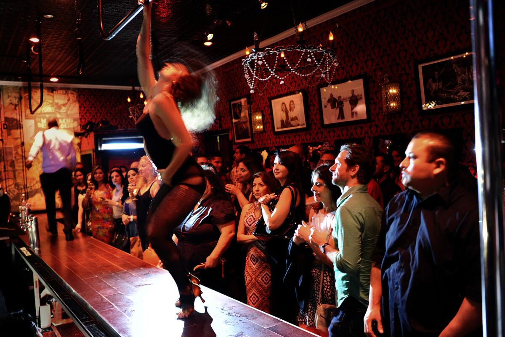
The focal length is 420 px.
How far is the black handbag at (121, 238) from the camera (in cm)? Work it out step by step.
Edges: (122, 224), (122, 250)
Real size ≈ 26.9 cm
Size in pixels = 250 − 224 = 26 px
Distance = focal length × real size / size in pixels = 420 × 26.9 / 26 = 434.5 cm
